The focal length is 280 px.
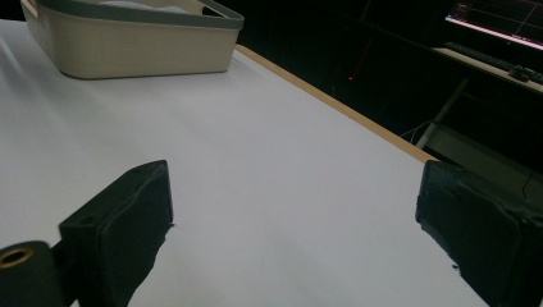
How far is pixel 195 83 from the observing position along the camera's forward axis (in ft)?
1.338

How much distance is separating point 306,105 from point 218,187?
0.855 ft

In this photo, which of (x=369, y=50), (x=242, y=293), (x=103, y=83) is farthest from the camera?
(x=369, y=50)

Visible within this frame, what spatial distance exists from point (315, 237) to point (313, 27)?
148.4 cm

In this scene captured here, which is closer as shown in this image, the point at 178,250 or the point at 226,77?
the point at 178,250

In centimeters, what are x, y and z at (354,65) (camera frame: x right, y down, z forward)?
(60.3, -63.6, 201.3)

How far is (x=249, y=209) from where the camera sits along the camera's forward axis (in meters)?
0.237

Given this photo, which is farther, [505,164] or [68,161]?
[505,164]

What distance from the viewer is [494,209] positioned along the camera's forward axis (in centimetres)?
6.3

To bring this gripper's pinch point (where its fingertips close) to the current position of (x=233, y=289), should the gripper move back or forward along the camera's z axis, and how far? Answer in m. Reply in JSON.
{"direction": "forward", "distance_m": 0.065}

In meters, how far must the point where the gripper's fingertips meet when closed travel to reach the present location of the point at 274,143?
0.221

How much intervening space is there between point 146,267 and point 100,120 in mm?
254

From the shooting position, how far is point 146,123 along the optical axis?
0.297m

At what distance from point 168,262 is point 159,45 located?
11.54 inches

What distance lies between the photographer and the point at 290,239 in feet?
0.731

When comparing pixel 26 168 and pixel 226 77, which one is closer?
pixel 26 168

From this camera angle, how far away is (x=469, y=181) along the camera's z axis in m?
0.072

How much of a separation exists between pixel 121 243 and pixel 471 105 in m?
1.779

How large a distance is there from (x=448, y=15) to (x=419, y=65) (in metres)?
0.258

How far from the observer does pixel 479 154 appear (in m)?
1.458

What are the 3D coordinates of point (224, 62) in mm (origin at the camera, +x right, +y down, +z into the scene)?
(-76, -152, 461)

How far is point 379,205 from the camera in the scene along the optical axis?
0.292m

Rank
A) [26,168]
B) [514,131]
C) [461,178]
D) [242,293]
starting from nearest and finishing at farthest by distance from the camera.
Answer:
[461,178] → [242,293] → [26,168] → [514,131]

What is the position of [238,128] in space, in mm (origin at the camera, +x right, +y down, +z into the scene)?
(-39, -30, 340)

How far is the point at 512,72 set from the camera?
42.04 inches

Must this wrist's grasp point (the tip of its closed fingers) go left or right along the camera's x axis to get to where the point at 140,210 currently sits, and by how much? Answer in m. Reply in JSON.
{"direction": "left", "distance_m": 0.042}

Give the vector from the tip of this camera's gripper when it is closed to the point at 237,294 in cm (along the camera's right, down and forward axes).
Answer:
(-3.0, 8.3, 6.3)
